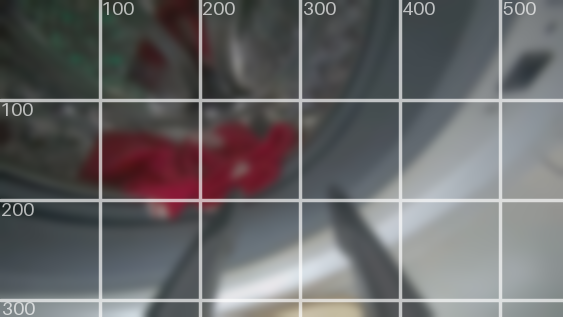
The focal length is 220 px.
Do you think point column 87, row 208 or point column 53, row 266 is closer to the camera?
point column 53, row 266
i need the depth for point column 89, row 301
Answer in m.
0.133
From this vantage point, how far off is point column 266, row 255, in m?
0.154
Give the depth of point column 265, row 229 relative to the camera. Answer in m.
0.161
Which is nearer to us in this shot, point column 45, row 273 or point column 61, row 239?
point column 45, row 273
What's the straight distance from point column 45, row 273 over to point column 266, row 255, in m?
0.141
